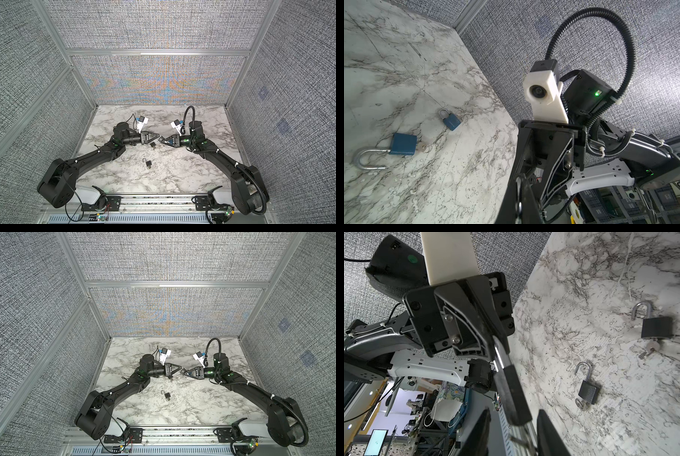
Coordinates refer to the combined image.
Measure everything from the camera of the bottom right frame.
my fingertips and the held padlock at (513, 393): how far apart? The held padlock at (513, 393) is located 0.023m from the end effector's fingertips.
